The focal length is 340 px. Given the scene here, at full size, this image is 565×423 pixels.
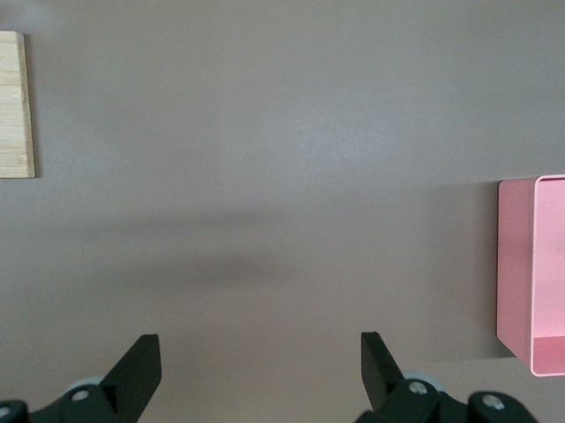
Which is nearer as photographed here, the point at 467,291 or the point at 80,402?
the point at 80,402

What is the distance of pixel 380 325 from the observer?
0.638 meters

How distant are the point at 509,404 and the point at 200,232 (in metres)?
0.563

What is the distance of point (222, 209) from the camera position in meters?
0.609

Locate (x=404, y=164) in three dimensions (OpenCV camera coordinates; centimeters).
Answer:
(21.2, -8.6, 60.2)

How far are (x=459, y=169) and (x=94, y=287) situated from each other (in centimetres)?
69.3

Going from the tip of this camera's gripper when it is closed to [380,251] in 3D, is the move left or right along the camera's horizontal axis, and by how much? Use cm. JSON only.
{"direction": "right", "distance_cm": 18.6}

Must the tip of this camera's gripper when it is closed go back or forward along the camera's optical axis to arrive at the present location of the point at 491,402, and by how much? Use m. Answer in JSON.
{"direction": "back", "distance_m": 0.069}

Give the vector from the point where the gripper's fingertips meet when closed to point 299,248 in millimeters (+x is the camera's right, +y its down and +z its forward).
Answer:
(38, 4, 455)

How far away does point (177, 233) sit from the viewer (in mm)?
613

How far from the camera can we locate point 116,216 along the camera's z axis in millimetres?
609

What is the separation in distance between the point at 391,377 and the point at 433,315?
59.3cm

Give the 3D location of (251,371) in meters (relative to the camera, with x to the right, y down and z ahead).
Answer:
(-0.064, 0.301, 0.645)

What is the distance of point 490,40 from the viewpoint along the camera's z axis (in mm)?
578

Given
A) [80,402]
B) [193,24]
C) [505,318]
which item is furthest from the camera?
[505,318]

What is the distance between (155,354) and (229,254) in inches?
18.74

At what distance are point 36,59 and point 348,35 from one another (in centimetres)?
53.0

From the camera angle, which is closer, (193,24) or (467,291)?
(193,24)

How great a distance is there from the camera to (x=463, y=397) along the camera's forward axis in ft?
2.155

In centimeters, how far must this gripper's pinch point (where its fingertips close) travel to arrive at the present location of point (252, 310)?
48.6

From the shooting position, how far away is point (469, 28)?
0.575 m

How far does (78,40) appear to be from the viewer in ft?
1.876

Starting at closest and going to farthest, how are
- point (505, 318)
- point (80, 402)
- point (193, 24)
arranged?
point (80, 402) → point (193, 24) → point (505, 318)

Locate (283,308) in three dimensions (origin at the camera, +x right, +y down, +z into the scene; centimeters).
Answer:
(-0.2, 17.8, 63.2)

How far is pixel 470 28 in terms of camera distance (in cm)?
57.5

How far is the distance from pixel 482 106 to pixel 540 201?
204 millimetres
